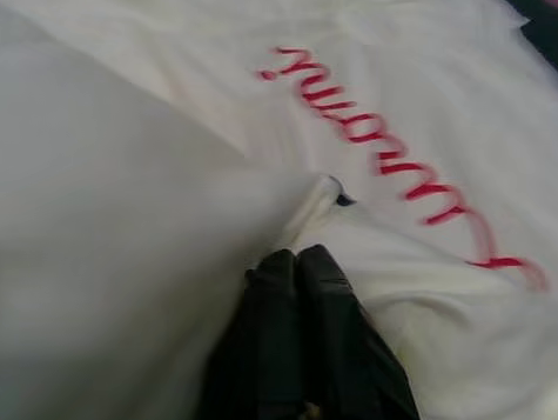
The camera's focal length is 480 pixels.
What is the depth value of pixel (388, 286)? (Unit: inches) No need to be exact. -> 4
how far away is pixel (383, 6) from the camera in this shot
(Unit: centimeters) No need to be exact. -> 26
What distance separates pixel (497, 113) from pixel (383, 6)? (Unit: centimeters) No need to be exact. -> 9
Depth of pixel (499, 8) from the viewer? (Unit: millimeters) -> 284
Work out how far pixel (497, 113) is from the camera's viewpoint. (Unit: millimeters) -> 232
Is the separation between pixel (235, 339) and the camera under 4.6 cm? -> No.
